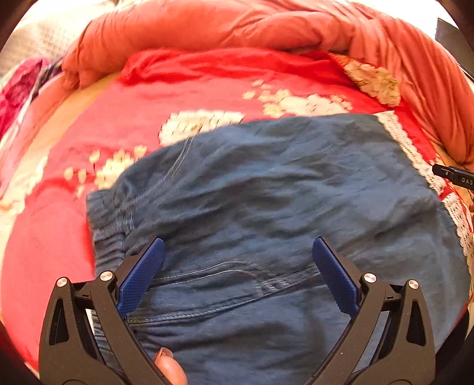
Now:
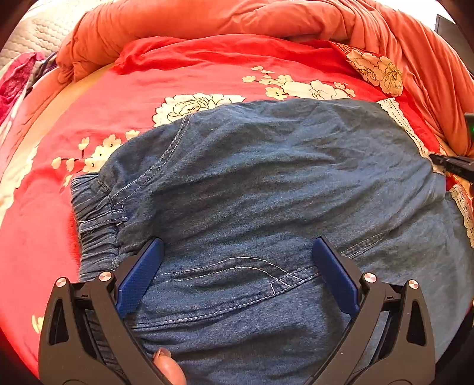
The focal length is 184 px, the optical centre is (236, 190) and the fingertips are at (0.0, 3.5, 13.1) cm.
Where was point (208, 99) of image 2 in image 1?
[209, 117]
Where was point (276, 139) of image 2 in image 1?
[268, 158]
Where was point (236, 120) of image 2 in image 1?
[233, 142]
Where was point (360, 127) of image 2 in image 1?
[352, 142]
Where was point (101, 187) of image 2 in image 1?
[113, 202]
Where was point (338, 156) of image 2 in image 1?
[326, 172]
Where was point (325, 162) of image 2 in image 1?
[312, 178]
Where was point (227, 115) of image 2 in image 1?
[225, 138]
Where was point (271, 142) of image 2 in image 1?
[263, 161]
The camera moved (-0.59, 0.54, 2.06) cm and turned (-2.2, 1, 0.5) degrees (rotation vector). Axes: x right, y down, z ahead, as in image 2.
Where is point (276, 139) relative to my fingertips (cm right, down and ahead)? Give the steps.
Match in image 1: (268, 158)
Lens distortion: small
Without the rotation = (268, 158) rotated by (2.2, -1, -0.5) degrees = (265, 151)
Shift in y = 151 - 139 = 12 px
Pixels from centre = 151 - 190 = -39 px
Depth = (focal length · move down - pixels from centre · move ahead) / shift = (184 · 0.54 - (-39) · 2.06) / 12 = (99.36 - (-80.34)) / 12 = 179.7 / 12 = 15.0 cm
Right of the camera ≈ 3.4 cm
Down from the camera ≈ -4.4 cm
Offset = (right, down, depth) - fingertips = (3.4, -4.4, 15.0) - (0.0, 3.5, 13.1) = (3.4, -7.9, 1.9) cm
Between the fingers? no
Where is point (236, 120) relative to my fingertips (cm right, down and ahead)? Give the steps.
Match in image 1: (233, 142)
Lens distortion: too large to triangulate
Estimated depth ≈ 13.6 cm
Right of the camera ≈ 0.0 cm
Down from the camera ≈ -5.5 cm
Offset = (right, down, depth) - fingertips = (0.0, -5.5, 13.6) - (0.0, 3.5, 13.1) = (0.0, -9.0, 0.5) cm
Between the fingers? no
